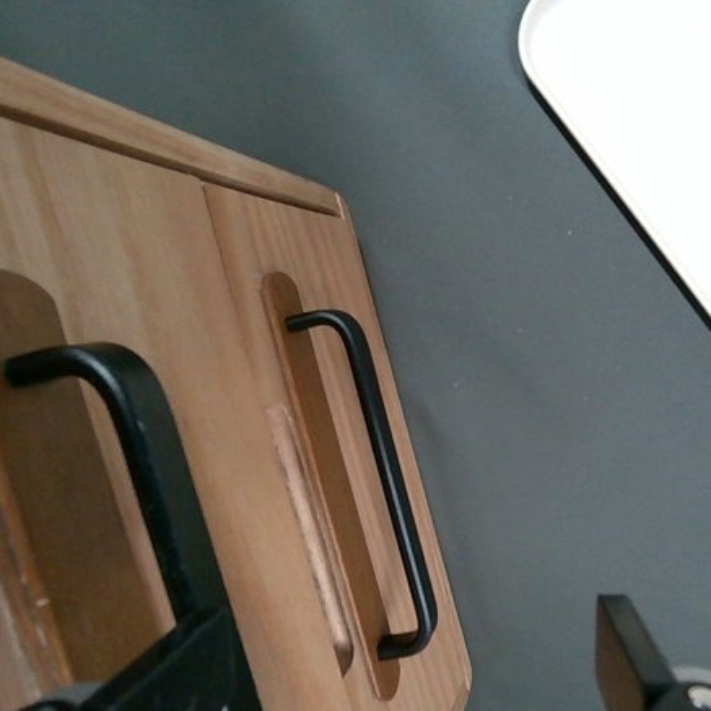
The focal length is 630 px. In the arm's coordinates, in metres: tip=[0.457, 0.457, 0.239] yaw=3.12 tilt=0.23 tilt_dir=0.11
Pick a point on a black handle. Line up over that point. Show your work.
Black handle: at (396, 646)
Spot straight below the gripper: (523, 410)
Error right in the picture ≈ -0.048 m
Error up in the picture ≈ -0.093 m
Picture right, in the arm's axes = (cos(yaw), sin(yaw)) = (cos(3.12), sin(3.12)) = (-1.000, 0.022)
Picture up, in the arm's axes = (-sin(yaw), cos(yaw)) = (-0.022, -1.000)
Move = error right × picture right + error up × picture up = -0.048 × (-1.000, 0.022) + (-0.093) × (-0.022, -1.000) = (0.050, 0.092) m
Goal = tip + move = (0.457, 0.457) + (0.050, 0.092) = (0.507, 0.549) m
Length of the move = √(0.050² + 0.092²) = 0.105 m
Already lined up (within 0.02 m)? 0.105 ≥ 0.02, so no
